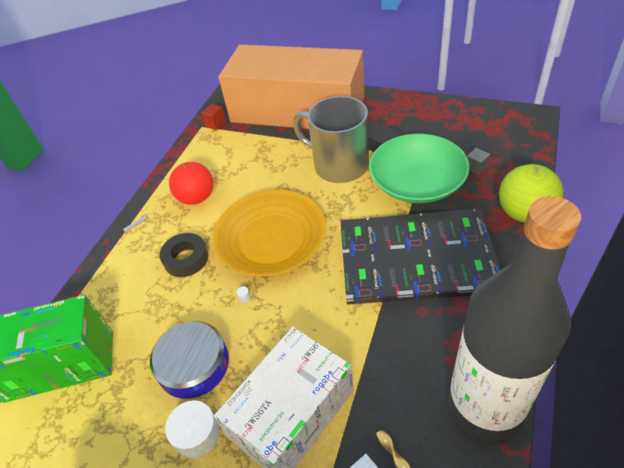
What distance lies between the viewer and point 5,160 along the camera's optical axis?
205.7 centimetres

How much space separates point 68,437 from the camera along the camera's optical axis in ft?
1.882

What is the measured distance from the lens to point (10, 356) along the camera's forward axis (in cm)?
55.1

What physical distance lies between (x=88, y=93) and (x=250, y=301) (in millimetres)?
2118

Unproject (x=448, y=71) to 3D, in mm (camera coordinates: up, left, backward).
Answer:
(695, -581, -2234)

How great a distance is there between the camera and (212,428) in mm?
536

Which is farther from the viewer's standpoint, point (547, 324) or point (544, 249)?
point (547, 324)

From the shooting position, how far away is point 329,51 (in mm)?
870

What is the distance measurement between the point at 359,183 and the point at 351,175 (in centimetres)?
1.8

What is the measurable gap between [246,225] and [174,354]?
0.226 m

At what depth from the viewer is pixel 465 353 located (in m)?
0.444

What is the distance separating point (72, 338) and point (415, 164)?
524mm

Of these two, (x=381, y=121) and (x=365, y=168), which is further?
(x=381, y=121)

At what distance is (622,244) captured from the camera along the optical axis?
961 mm

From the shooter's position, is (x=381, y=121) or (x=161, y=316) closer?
(x=161, y=316)

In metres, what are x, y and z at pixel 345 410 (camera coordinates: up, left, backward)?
(-0.190, -0.036, -0.562)

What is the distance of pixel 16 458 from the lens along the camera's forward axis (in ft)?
1.853

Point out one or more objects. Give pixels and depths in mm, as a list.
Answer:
- cube (478,161): 761 mm
- box (287,82): 829 mm
- bowl (419,168): 791 mm
